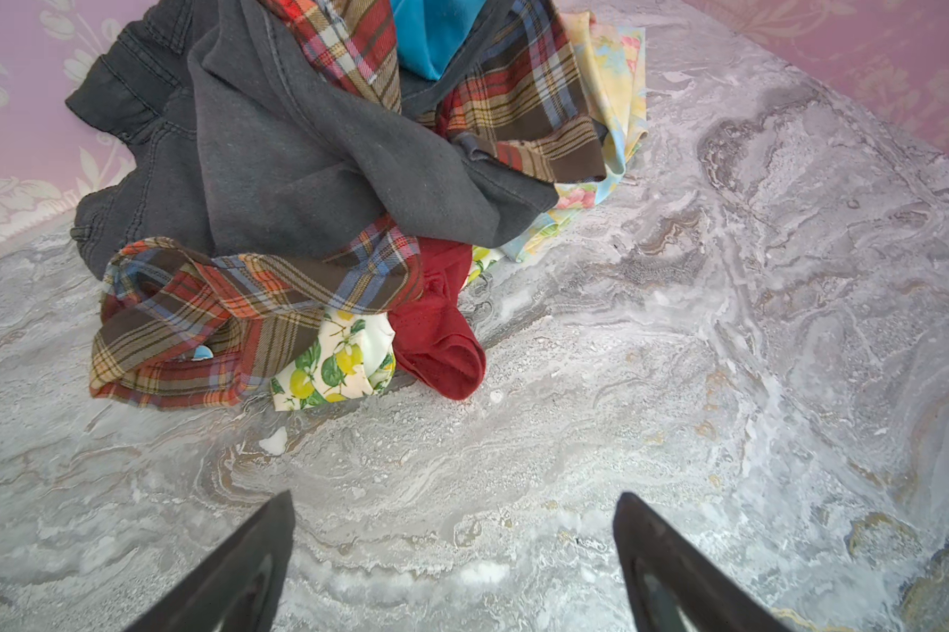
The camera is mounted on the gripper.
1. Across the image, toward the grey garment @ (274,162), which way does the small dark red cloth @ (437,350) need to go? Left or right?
left
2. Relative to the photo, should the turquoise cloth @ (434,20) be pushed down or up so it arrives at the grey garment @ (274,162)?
down
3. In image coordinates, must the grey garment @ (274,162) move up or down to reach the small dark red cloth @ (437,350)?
down
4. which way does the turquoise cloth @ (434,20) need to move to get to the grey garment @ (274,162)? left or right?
left
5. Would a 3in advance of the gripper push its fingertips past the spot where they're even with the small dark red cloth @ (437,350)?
no
